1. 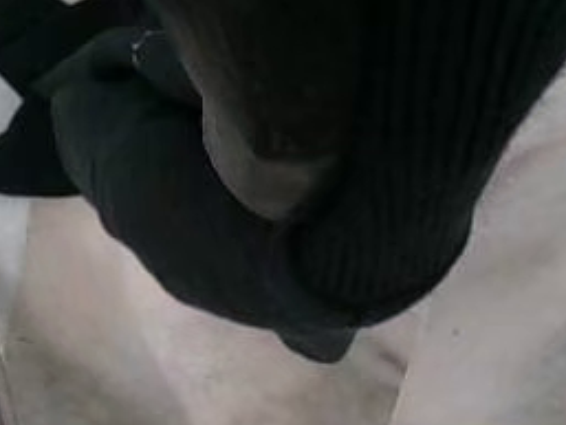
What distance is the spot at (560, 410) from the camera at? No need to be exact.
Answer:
69 centimetres
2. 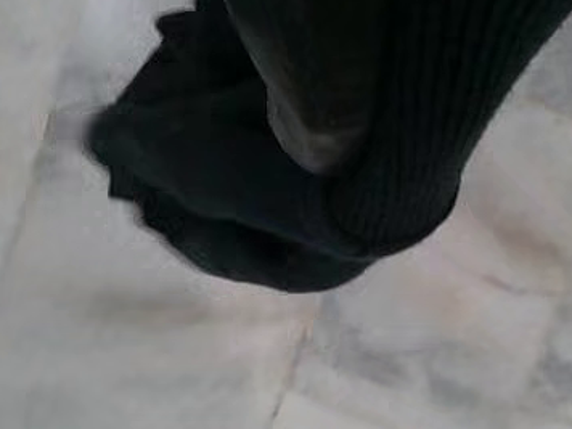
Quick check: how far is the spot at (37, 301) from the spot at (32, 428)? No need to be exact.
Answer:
14 centimetres
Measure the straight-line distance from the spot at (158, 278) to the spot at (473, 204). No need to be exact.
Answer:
33 centimetres
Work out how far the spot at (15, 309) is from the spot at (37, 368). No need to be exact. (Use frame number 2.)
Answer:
7 centimetres
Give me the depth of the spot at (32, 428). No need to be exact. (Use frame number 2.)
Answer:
69 centimetres
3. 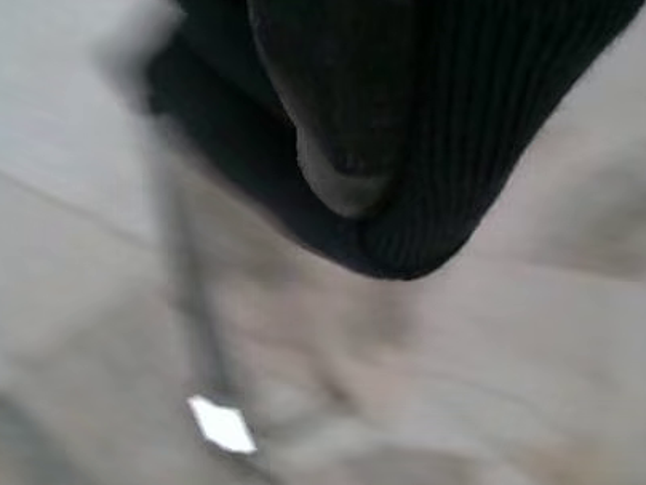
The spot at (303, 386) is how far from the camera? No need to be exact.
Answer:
79 centimetres
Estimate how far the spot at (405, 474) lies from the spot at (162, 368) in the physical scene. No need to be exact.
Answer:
35 centimetres
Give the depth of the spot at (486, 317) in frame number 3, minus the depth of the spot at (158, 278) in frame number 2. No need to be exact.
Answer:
11 centimetres
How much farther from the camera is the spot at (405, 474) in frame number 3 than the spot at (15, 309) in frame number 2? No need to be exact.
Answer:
19 centimetres
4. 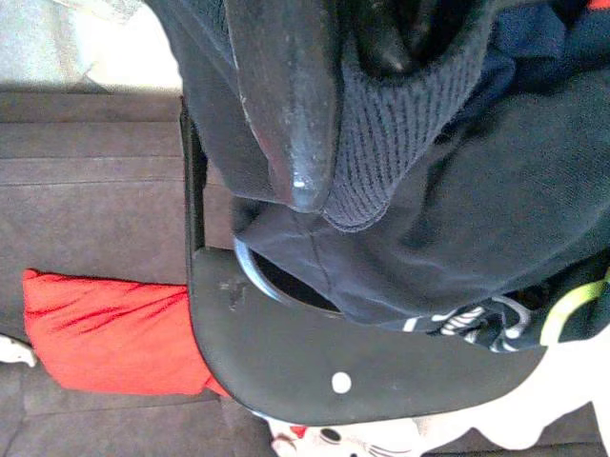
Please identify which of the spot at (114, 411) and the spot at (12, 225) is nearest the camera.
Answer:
The spot at (12, 225)
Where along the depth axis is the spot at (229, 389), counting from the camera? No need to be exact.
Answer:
40 centimetres
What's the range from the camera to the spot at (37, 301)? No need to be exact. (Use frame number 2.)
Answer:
65 centimetres
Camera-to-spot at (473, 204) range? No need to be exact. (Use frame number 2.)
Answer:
65 centimetres
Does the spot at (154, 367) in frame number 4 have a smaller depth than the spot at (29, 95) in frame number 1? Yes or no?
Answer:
No
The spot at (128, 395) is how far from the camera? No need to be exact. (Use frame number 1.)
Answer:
63 centimetres
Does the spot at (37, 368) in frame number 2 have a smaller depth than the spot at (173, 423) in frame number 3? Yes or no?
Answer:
Yes
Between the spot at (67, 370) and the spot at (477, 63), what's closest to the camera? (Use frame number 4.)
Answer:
The spot at (477, 63)
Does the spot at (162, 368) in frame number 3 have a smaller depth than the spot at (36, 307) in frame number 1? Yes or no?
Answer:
No
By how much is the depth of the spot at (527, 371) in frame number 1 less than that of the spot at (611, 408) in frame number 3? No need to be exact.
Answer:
14 centimetres
